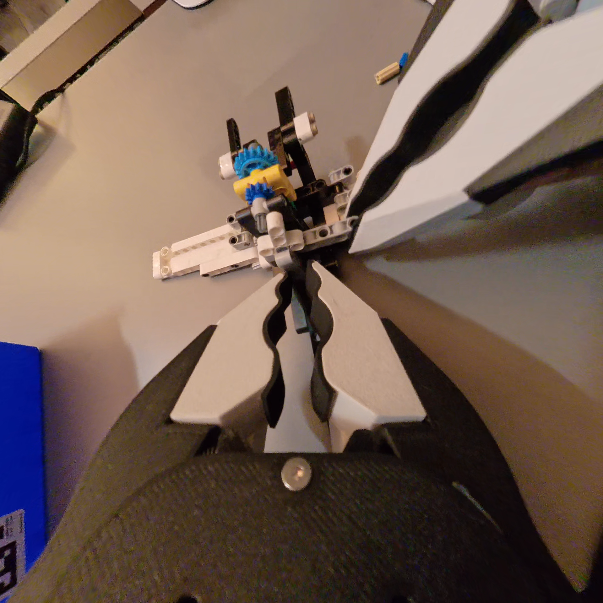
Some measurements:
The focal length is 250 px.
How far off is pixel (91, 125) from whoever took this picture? 274 millimeters
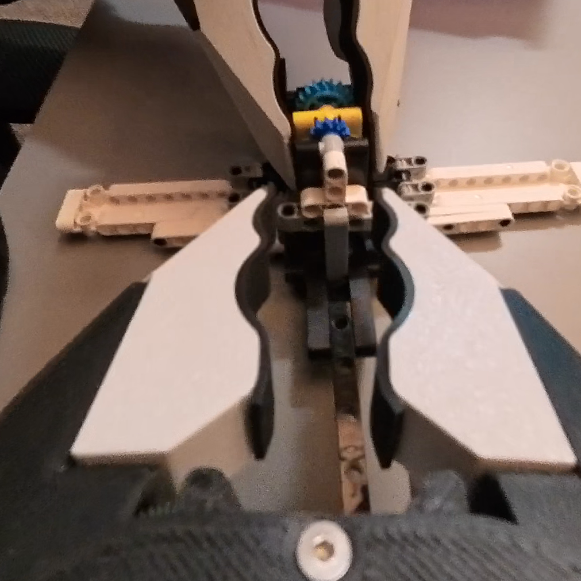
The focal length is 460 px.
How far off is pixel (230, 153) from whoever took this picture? 224 millimeters
